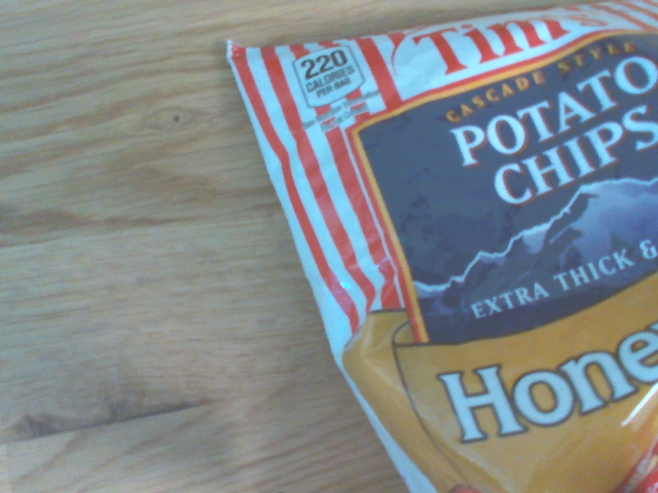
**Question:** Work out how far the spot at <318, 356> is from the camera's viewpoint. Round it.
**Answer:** 7 inches

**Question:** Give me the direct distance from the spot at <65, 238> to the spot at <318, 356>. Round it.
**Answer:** 3 inches

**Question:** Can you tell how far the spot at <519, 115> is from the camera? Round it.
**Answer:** 6 inches

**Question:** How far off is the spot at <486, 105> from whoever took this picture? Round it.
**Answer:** 6 inches

